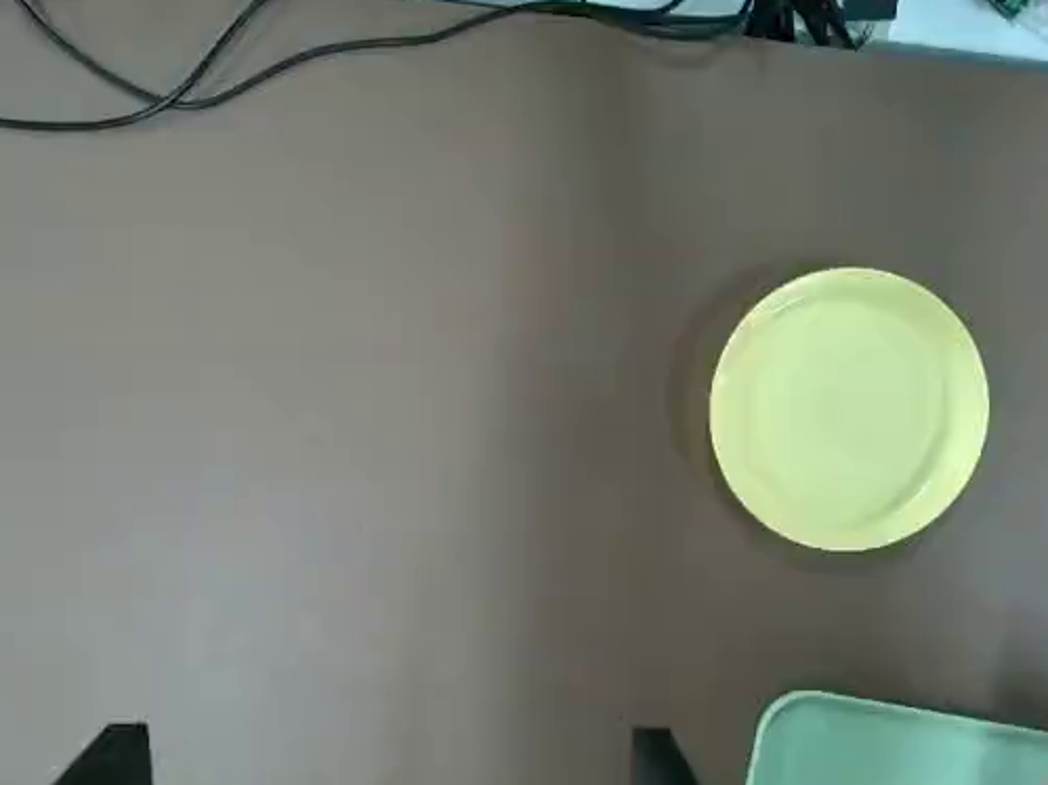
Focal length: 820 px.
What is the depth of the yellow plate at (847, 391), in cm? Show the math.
Real size ≈ 18.4 cm
Opposite edges: (849, 269), (849, 548)
Size in the image = 548 - 269 = 279 px
Depth = focal length · real size / size in the image = 820 · 18.4 / 279 = 54.1 cm
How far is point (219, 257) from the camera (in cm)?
53.9
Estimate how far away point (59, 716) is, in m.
0.549
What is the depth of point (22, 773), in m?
0.549
